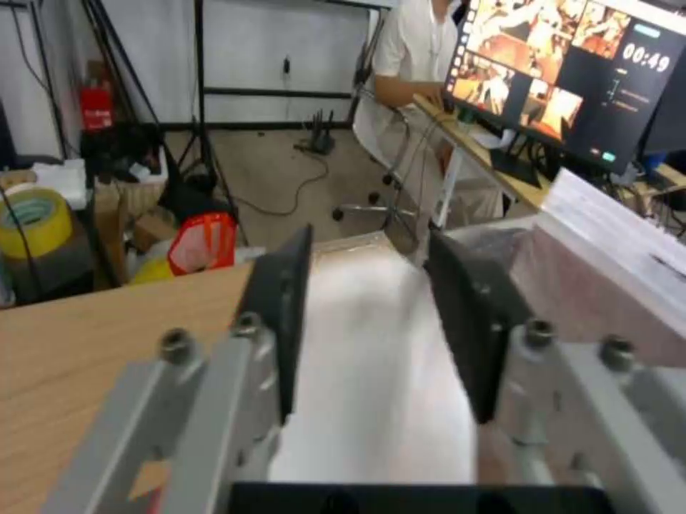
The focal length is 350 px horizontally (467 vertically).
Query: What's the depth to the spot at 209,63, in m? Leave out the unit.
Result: 2.490
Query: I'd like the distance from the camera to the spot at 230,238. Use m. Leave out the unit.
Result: 1.509
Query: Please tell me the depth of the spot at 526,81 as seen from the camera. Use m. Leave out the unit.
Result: 1.096
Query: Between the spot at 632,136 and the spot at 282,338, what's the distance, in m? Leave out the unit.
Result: 1.345
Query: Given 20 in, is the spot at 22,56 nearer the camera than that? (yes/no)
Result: no
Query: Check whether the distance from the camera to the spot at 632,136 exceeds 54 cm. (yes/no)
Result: yes
